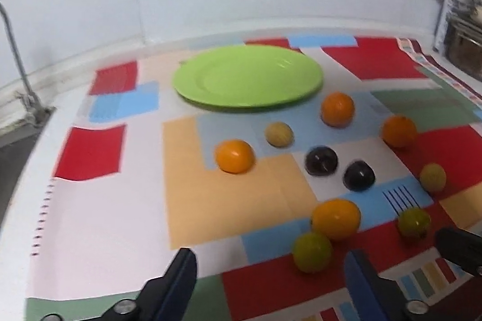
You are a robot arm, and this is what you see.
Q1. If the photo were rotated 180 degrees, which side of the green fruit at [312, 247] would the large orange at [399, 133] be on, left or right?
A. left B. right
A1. A

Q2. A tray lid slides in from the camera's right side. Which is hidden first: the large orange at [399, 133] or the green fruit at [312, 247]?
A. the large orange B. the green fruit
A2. A

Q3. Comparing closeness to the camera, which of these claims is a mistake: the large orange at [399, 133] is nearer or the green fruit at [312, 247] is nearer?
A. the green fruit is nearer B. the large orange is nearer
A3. B

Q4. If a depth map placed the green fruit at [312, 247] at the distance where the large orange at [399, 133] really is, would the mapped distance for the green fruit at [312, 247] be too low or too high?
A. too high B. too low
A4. A

